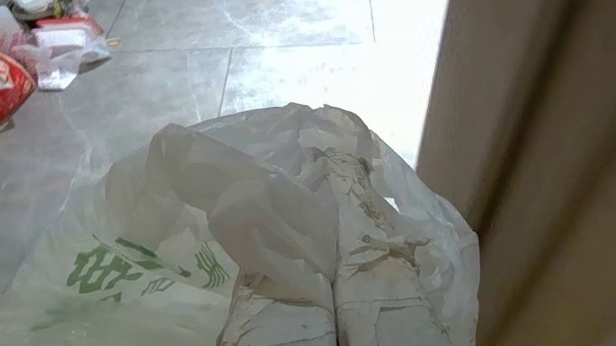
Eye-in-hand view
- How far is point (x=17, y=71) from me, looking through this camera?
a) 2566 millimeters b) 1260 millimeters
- b)
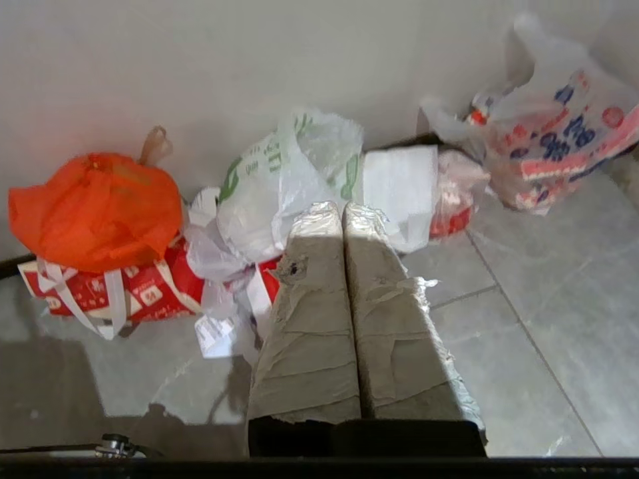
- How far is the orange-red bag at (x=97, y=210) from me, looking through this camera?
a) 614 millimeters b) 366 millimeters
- a)
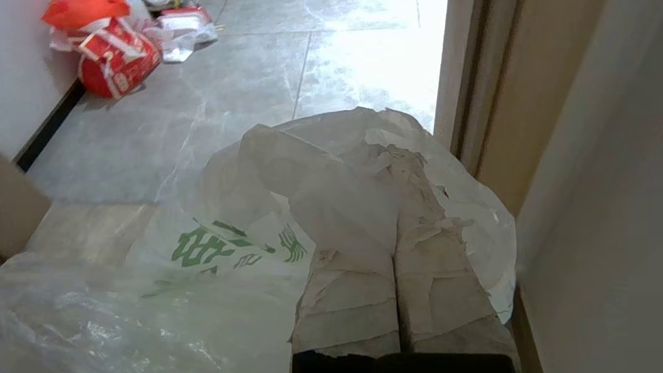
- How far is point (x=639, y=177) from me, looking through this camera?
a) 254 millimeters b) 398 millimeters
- b)
